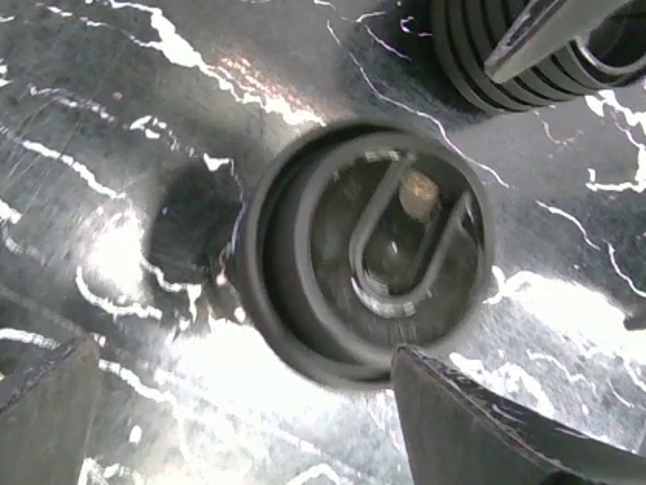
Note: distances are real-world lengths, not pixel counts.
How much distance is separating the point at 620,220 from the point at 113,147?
29.7 cm

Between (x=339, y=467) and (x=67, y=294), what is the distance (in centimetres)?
15.5

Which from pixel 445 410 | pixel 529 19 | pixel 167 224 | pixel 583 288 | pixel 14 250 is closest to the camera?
pixel 445 410

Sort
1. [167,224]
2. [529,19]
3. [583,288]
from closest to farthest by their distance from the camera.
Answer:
[529,19] → [167,224] → [583,288]

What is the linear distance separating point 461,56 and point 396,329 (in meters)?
0.163

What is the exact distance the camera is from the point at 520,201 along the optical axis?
346 millimetres

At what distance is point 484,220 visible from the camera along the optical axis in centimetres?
19.5

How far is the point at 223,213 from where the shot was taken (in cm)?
26.9

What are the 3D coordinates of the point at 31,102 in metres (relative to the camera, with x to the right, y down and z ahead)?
(-0.117, -0.056, 0.234)

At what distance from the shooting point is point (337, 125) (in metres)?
0.192

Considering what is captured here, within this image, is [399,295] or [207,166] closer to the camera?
[399,295]

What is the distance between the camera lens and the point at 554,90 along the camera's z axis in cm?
27.9

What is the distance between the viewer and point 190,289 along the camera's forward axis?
26.2 centimetres

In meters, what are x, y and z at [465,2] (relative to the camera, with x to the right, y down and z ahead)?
(0.063, -0.106, 0.282)

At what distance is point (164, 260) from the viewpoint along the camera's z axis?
0.257 metres

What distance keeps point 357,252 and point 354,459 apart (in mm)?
160

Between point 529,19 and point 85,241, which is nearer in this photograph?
point 529,19

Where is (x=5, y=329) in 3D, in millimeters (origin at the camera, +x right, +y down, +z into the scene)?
(-127, 35, 227)

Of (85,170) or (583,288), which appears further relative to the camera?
(583,288)

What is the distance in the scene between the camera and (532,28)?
6.59 inches

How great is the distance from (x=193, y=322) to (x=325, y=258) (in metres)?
0.110

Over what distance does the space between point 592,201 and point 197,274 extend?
240mm

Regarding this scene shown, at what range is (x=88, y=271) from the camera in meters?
0.242
